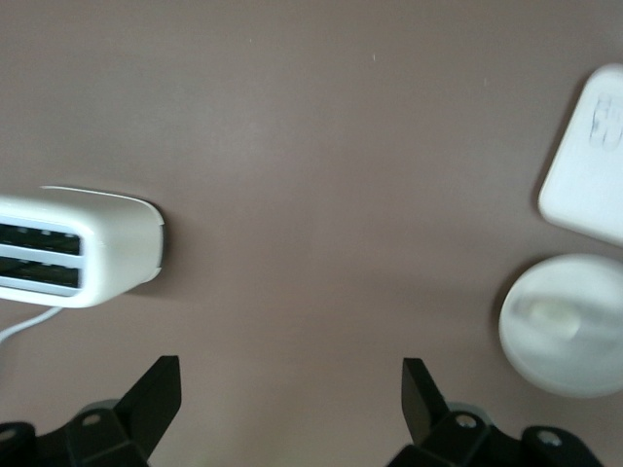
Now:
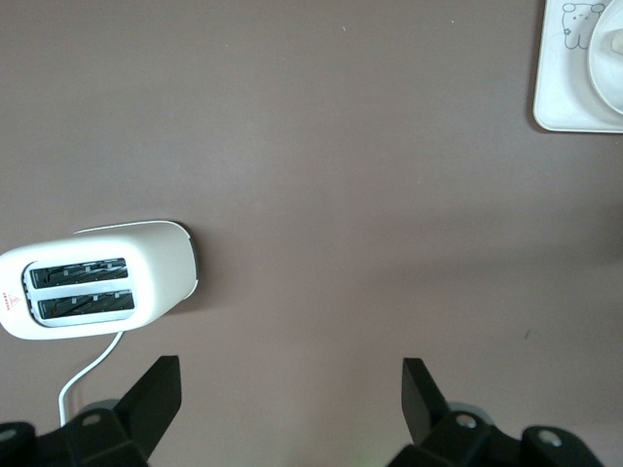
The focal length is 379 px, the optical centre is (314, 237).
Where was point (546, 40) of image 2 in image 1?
[571, 130]
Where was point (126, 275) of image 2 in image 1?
[79, 253]
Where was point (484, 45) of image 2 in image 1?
[509, 116]
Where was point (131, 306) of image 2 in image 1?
[78, 286]
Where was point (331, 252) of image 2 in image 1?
[300, 277]
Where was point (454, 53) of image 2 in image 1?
[477, 115]
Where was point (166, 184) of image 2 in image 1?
[153, 163]
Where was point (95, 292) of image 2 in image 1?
[44, 261]
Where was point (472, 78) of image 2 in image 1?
[488, 146]
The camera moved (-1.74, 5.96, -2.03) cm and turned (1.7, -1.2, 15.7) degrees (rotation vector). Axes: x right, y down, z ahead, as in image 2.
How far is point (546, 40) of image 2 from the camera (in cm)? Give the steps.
In image 1: (571, 130)
Lens distortion: small
Without the rotation = (571, 130) rotated by (-1.7, 1.2, -15.7) degrees = (542, 74)
Parallax in y = 74 − 40 = 34 px
Pixels from centre = 74 − 237 = -163 px
Depth = (focal length × move down − pixels from centre × move ahead) ÷ parallax = (379 × 5.96 − (-163) × (-2.03)) ÷ 34 = (2258.84 − 330.89) ÷ 34 = 1927.95 ÷ 34 = 56.7 cm
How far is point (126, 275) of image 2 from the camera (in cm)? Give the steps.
In image 1: (79, 253)
Lens distortion: small
Without the rotation = (79, 253) rotated by (-1.7, 1.2, -15.7) degrees = (103, 325)
Parallax in y = 325 − 275 = 50 px
Pixels from centre = 325 − 237 = 88 px
Depth = (focal length × move down − pixels from centre × move ahead) ÷ parallax = (379 × 5.96 − 88 × (-2.03)) ÷ 50 = (2258.84 − (-178.64)) ÷ 50 = 2437.48 ÷ 50 = 48.7 cm
